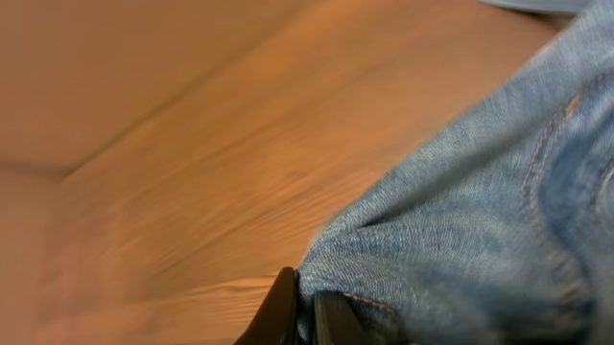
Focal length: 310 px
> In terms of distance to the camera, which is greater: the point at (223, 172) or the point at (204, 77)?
the point at (204, 77)
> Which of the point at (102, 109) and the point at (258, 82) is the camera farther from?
the point at (102, 109)
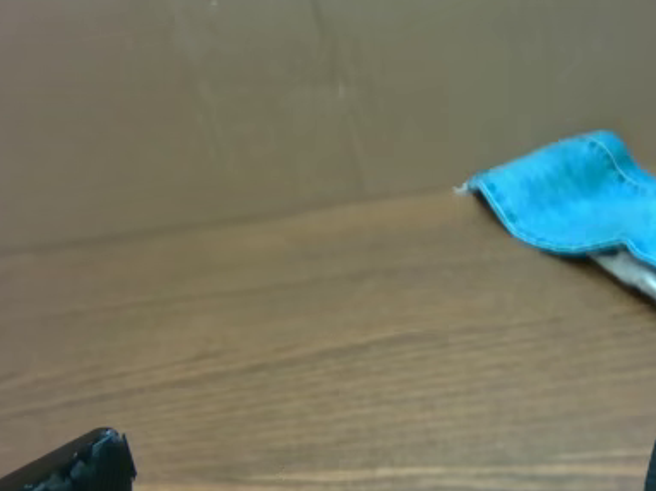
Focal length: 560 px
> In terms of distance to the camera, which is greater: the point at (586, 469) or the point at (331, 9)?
the point at (331, 9)
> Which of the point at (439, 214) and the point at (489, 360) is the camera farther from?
the point at (439, 214)
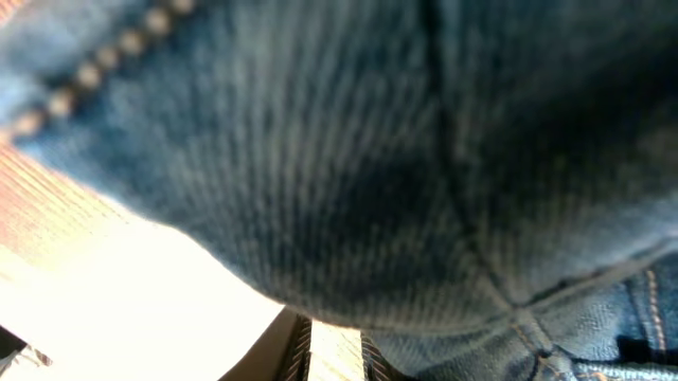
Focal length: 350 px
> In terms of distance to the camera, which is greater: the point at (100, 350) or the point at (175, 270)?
the point at (100, 350)
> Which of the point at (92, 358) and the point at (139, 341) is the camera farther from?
the point at (92, 358)
